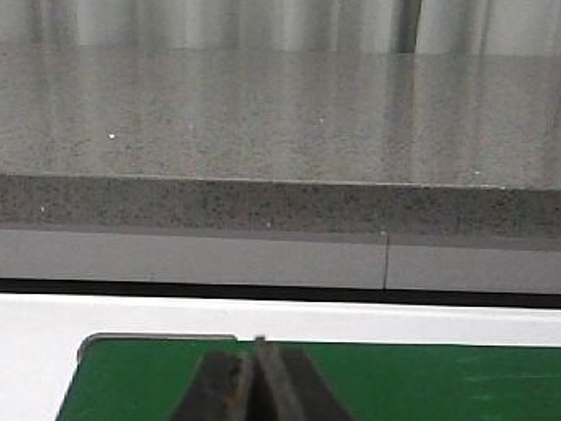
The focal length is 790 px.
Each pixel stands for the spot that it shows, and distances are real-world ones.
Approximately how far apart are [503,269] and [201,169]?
0.238 meters

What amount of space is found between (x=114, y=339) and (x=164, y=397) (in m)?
0.057

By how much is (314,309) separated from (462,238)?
0.120 meters

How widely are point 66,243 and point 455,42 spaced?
74.9cm

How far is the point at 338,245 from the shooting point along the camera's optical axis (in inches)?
23.17

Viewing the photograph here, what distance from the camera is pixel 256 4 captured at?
114.0 centimetres

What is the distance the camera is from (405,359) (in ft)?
1.290

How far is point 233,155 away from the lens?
0.625 meters

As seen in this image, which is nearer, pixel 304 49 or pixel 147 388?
pixel 147 388

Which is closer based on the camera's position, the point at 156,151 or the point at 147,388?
the point at 147,388

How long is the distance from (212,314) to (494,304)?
213 millimetres

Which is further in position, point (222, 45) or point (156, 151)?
point (222, 45)

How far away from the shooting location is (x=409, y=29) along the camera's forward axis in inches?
46.09

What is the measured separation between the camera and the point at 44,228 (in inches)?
23.16

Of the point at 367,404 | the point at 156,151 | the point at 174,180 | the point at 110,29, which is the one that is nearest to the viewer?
the point at 367,404

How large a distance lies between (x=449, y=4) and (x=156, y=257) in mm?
714

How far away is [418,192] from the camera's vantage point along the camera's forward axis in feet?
1.851

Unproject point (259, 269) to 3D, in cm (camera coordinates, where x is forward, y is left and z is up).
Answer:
(59.9, 1.6, -4.5)

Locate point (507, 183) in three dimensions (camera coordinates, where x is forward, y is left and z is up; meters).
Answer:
(0.571, -0.161, 0.019)

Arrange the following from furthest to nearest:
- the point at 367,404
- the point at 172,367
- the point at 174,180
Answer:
the point at 174,180, the point at 172,367, the point at 367,404

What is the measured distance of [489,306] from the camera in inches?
23.73

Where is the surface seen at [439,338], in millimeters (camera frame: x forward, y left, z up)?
(554, -111, -89)

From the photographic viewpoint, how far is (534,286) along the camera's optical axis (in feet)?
1.979
